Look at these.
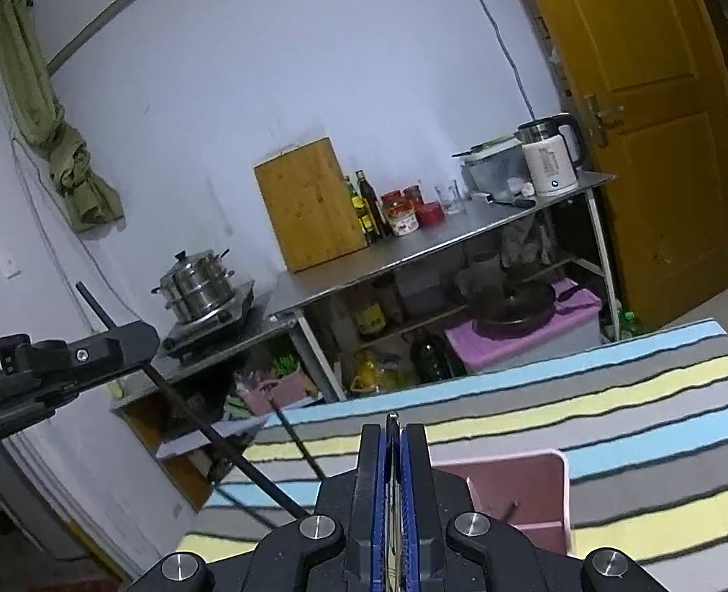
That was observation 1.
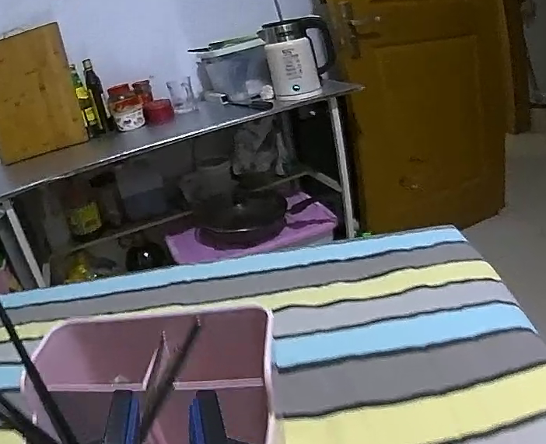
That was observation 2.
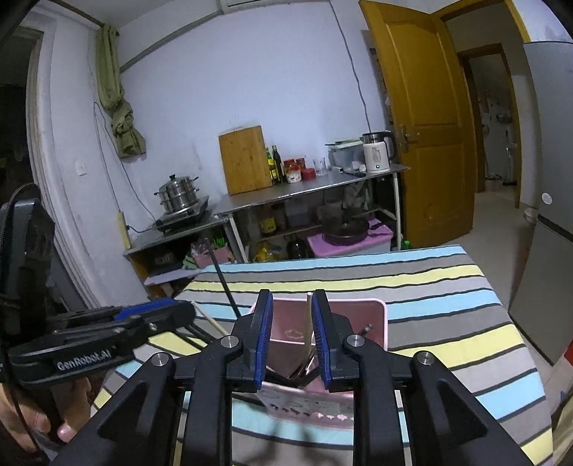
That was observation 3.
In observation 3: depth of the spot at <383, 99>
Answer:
About 1.48 m.
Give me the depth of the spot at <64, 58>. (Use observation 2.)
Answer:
The depth is 1.42 m.
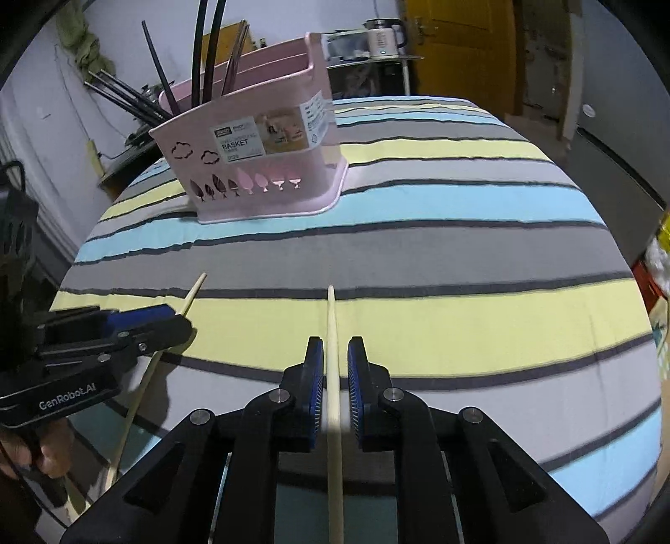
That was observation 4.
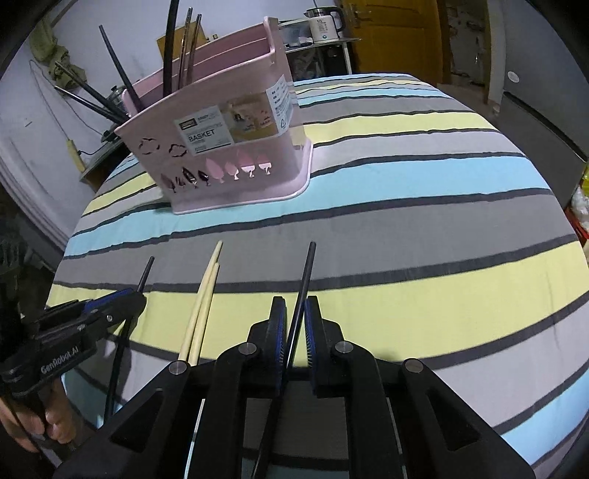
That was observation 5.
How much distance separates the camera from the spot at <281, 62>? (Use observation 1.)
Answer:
Approximately 1.51 m.
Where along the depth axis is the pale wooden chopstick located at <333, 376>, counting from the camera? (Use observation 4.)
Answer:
The camera is 0.12 m from the pale wooden chopstick located at <333, 376>.
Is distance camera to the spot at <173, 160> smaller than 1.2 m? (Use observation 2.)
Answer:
no
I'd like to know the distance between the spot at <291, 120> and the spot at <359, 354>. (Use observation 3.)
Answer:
Looks like 1.65 m.
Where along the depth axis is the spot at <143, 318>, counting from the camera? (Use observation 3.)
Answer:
About 0.12 m from the camera.
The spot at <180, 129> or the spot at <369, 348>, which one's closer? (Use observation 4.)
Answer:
I'd say the spot at <369, 348>.
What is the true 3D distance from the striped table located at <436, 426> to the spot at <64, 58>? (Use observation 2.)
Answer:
roughly 1.52 m
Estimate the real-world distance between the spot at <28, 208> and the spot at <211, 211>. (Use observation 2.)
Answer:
That's roughly 0.59 m.
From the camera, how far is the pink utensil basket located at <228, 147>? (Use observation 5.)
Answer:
The pink utensil basket located at <228, 147> sits about 0.15 m away.
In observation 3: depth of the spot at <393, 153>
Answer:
1.22 m from the camera.
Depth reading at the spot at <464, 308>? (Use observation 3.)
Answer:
0.29 m.
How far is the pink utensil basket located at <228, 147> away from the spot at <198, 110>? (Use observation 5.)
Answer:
That's roughly 0.04 m.
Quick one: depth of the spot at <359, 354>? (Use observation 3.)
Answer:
Roughly 0.07 m from the viewpoint.
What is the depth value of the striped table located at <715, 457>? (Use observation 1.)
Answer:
Estimated at 0.29 m.
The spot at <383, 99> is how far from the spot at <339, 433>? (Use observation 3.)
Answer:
approx 1.96 m
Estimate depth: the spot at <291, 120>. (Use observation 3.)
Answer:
Depth: 1.50 m.
